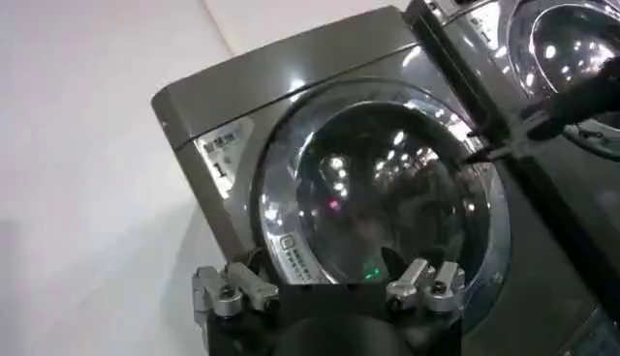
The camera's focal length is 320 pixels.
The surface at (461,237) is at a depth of 670 mm.
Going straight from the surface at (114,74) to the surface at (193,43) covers 361 mm.
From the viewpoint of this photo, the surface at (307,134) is 616 mm away.
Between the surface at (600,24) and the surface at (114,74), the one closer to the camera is the surface at (600,24).
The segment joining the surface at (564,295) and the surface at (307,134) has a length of 658 mm.
